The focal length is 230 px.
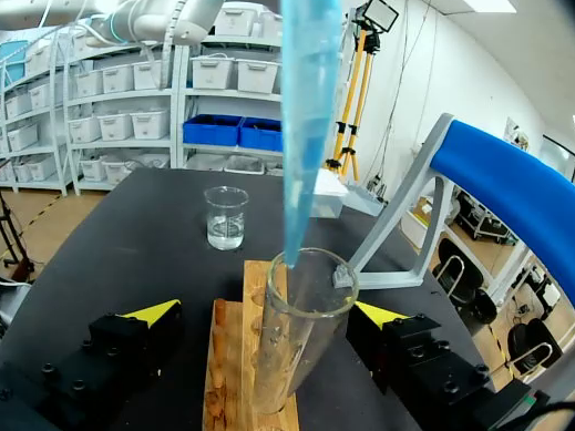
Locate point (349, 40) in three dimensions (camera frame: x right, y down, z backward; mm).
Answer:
(498, -1316, -1356)

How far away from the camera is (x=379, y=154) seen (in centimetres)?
241.7

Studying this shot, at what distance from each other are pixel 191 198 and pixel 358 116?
1.754m

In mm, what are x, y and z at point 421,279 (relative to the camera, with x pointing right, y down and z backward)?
(236, 109, -350)

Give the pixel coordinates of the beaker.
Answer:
(226,216)

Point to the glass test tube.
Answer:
(296,330)

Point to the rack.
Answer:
[242, 418]

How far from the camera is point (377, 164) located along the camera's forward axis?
248.0cm

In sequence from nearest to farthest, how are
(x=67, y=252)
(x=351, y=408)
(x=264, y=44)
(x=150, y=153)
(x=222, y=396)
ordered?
(x=222, y=396) → (x=351, y=408) → (x=67, y=252) → (x=264, y=44) → (x=150, y=153)

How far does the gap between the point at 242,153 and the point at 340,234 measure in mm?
1771

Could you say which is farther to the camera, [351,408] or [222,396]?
[351,408]

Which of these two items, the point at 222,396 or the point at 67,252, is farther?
the point at 67,252

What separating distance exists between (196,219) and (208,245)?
7.9cm

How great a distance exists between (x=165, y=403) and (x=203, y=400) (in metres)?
0.038

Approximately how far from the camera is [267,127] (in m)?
1.952

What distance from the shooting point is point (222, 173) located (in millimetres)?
617

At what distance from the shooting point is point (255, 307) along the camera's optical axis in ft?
0.582

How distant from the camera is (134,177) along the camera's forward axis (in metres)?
0.517

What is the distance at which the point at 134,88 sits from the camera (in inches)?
54.98

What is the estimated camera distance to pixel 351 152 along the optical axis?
188.9 cm
